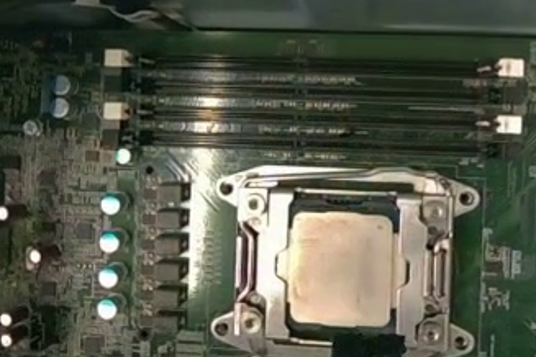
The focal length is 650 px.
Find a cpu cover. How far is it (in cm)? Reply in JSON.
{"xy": [415, 256], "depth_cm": 24.6}
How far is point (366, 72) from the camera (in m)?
0.25
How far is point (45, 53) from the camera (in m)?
0.27
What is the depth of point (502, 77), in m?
0.24
